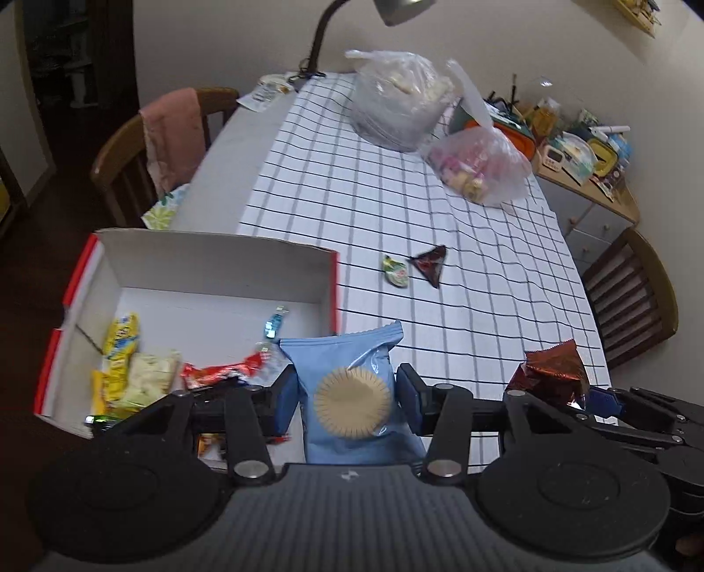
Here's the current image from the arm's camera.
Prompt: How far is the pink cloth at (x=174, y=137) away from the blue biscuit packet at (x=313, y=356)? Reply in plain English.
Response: The segment joining the pink cloth at (x=174, y=137) and the blue biscuit packet at (x=313, y=356) has a length of 73.5 centimetres.

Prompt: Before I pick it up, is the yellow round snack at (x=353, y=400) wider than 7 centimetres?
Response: no

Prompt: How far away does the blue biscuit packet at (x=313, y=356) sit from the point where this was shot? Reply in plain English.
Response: The blue biscuit packet at (x=313, y=356) has a depth from the camera of 15.0 centimetres.

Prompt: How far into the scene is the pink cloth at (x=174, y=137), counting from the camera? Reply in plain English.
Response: Along the camera's viewing axis, the pink cloth at (x=174, y=137) is 63.3 centimetres out.

